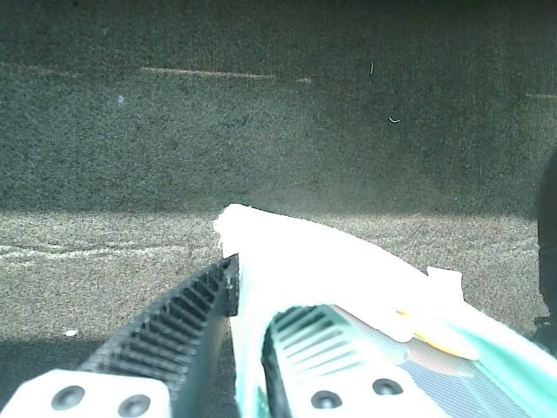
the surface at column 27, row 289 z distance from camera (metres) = 0.23
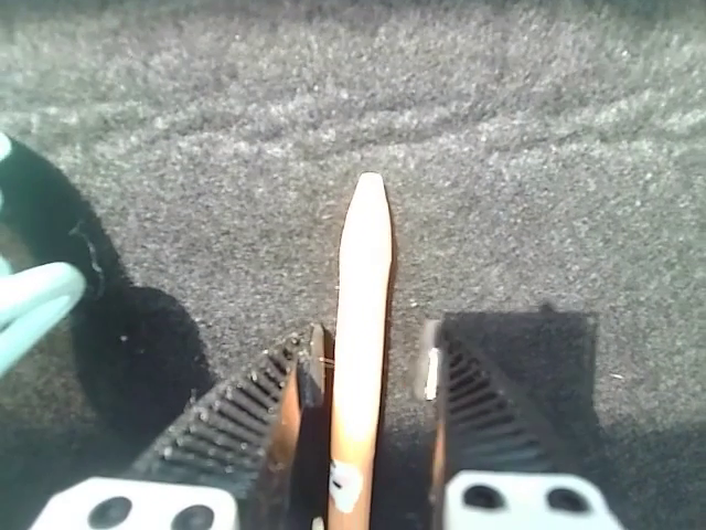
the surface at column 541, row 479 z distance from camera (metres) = 0.08
